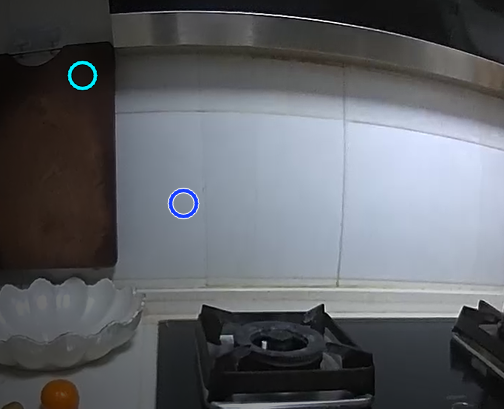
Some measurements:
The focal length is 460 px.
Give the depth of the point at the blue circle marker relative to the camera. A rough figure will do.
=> Close to 80 centimeters.
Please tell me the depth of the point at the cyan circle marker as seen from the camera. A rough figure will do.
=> Maybe 72 centimeters.
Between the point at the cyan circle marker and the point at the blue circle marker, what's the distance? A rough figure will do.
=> Approximately 28 centimeters.
